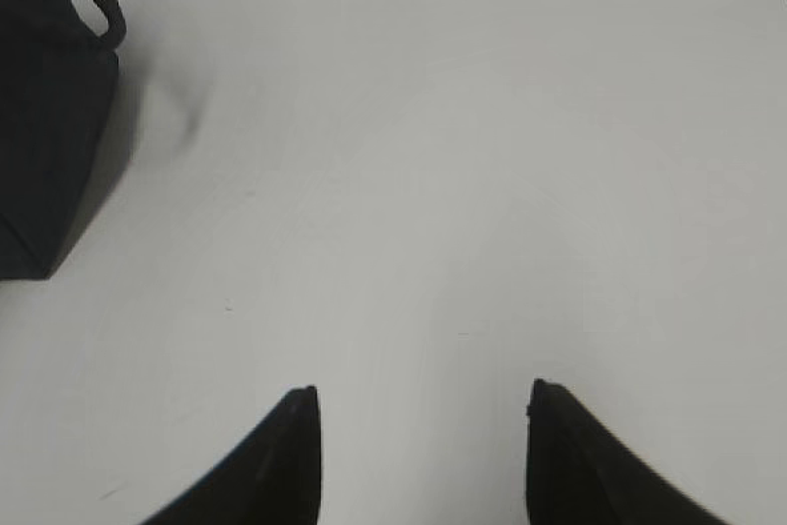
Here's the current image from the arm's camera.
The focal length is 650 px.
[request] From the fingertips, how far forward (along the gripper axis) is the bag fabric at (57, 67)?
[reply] The bag fabric at (57, 67): 0.372 m.
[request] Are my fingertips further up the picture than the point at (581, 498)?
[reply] Yes.
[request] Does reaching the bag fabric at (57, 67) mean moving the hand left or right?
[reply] left
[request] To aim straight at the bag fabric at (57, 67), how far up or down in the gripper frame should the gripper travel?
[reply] I'd say 0.030 m up.
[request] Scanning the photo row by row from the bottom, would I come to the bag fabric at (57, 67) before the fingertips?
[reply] No.
